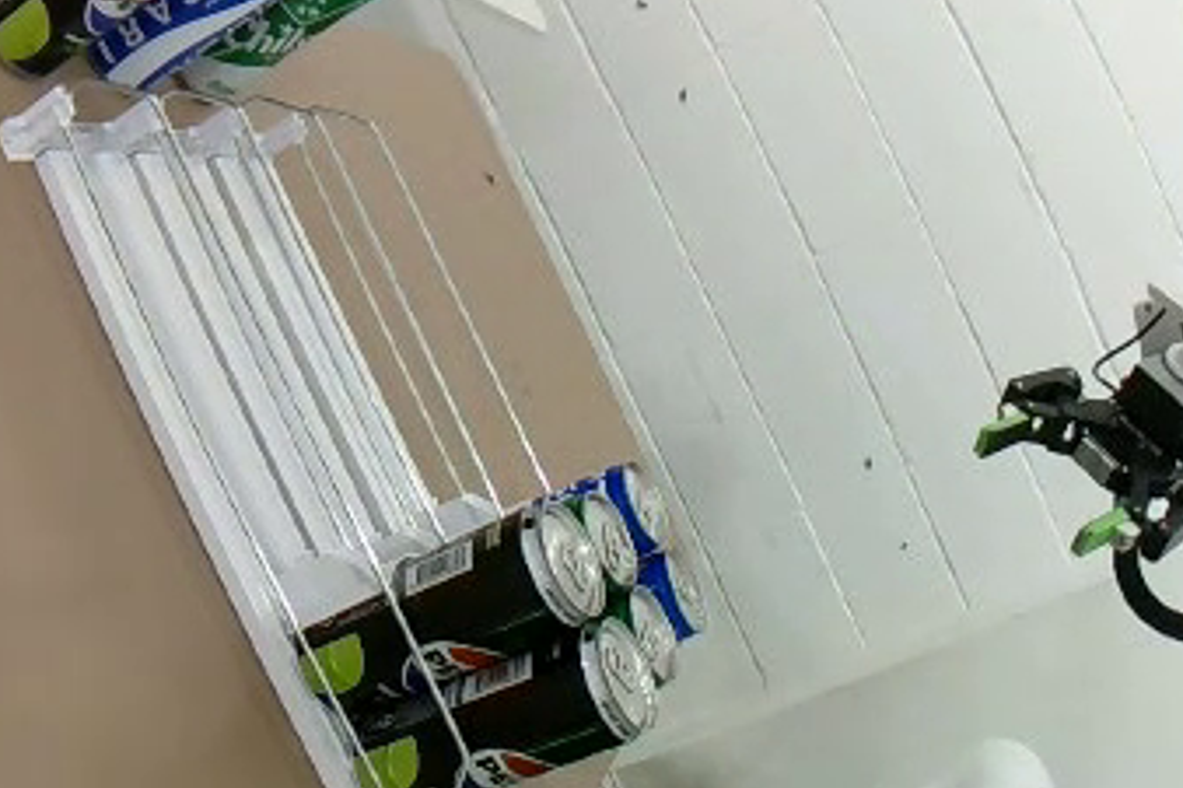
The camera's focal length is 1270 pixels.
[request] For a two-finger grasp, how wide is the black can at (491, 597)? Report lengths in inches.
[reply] 2.1 inches.
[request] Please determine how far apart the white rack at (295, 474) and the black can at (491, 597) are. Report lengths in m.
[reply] 0.159 metres.
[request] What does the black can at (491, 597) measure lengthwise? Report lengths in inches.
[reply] 5.6 inches.
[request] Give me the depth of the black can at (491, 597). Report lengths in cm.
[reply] 52.6 centimetres.
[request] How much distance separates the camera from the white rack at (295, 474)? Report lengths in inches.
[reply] 24.6 inches.
